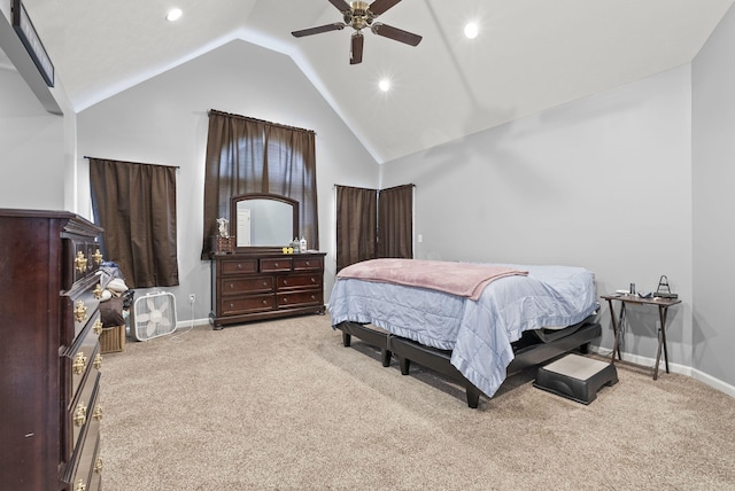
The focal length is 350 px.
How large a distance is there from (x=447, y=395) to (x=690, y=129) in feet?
10.2

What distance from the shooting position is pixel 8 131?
287 centimetres

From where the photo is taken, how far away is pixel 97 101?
4.07 metres

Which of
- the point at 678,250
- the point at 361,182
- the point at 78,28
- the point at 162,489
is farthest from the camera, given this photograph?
the point at 361,182

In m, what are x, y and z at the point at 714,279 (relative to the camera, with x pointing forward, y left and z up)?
(2.74, -2.76, -0.27)

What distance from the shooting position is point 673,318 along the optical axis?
310cm

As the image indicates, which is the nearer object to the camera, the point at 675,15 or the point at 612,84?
the point at 675,15

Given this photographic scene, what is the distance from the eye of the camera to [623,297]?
3.04 metres

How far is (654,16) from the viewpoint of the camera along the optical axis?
287cm

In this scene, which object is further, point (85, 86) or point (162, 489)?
point (85, 86)

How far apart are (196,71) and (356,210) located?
10.4ft

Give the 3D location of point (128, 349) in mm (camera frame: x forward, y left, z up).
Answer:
(3676, 2549, -1106)

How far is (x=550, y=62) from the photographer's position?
3.63 metres

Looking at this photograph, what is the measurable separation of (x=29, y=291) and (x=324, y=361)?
8.94ft

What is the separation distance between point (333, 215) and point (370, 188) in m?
0.97

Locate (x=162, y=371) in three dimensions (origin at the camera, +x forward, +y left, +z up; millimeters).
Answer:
(3057, 1815, -1113)

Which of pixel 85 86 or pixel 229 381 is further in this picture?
pixel 85 86

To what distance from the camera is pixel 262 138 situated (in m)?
5.21

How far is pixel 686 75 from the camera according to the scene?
304 cm

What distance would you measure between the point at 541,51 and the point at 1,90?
4.86 m

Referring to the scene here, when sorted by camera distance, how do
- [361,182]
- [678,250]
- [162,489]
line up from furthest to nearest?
[361,182] > [678,250] > [162,489]

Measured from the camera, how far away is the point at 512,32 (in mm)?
3551

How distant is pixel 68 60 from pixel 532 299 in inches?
167
